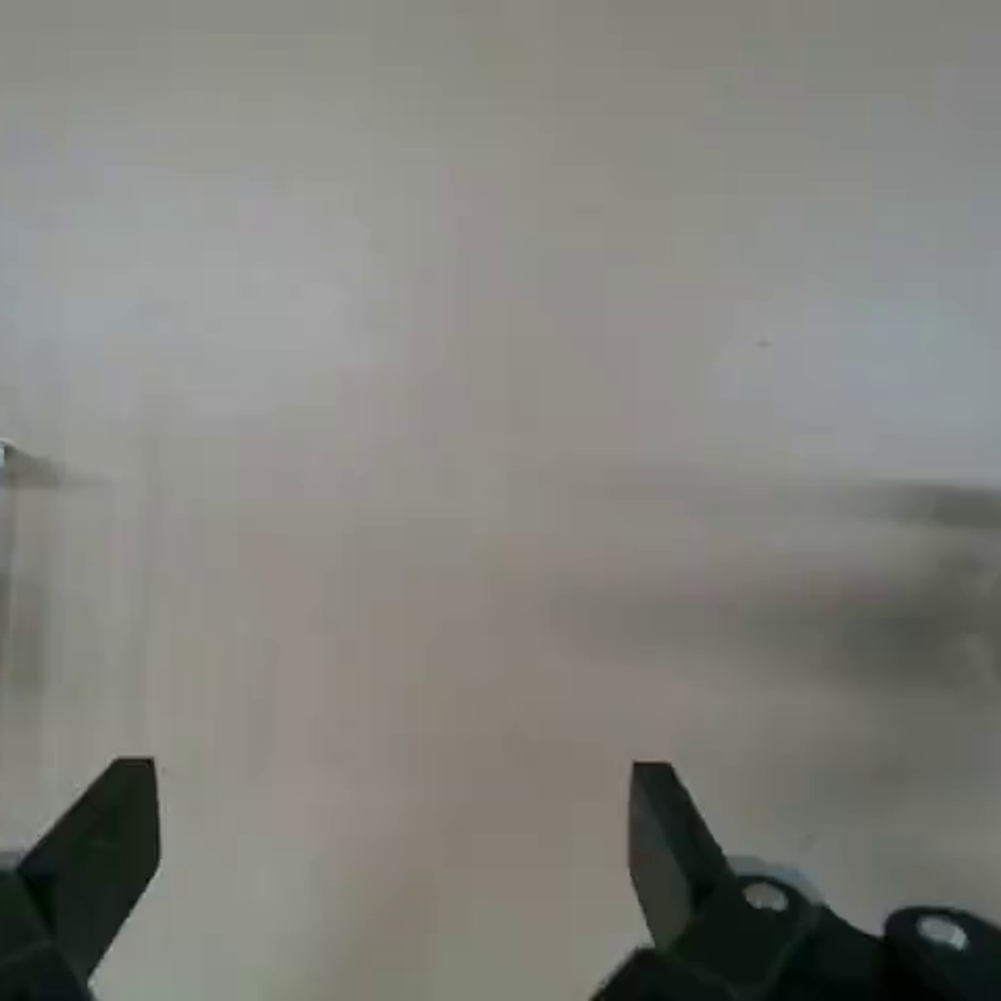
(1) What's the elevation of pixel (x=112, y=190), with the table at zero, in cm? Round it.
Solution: Around 0cm
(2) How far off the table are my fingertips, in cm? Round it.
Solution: Around 47cm
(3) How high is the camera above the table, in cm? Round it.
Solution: Around 62cm
